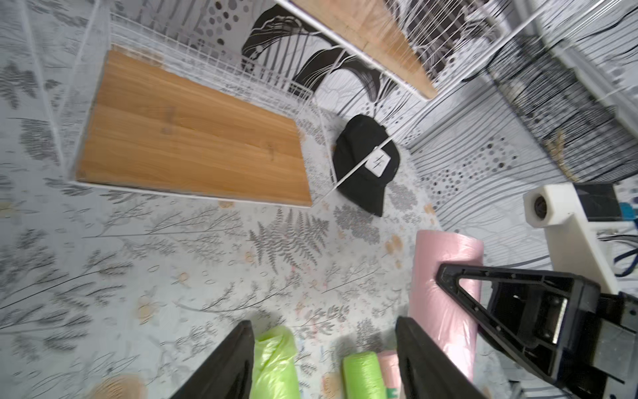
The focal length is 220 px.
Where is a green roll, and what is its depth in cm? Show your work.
Location: (362, 370)
Edge pixels: (344, 380), (381, 374)
Size in the image = sqrt((381 - 344)^2 + (380 - 374)^2) = 37 px
Physical size: about 5.0 cm
Distance = focal length * physical size / size in the image = 220 * 5.0 / 37 = 29.7 cm
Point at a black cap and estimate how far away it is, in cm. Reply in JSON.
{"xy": [362, 135], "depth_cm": 50.6}
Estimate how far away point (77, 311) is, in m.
0.196
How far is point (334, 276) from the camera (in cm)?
37.7
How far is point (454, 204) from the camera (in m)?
0.772
